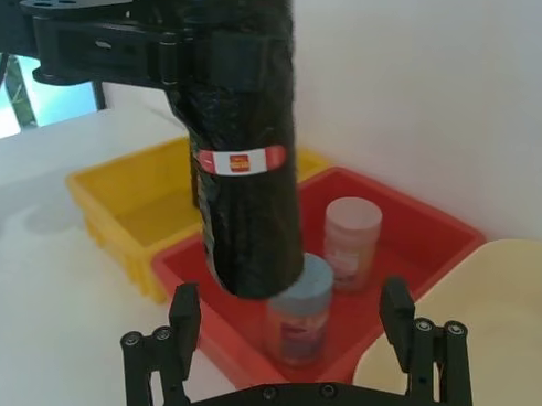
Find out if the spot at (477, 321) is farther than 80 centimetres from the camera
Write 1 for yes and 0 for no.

0

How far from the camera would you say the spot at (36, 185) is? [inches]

22.7

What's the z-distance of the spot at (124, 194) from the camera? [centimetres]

51.8

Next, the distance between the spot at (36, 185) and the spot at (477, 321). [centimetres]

54.8

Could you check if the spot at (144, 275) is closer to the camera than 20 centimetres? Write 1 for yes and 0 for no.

0

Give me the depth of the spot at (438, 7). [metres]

0.365

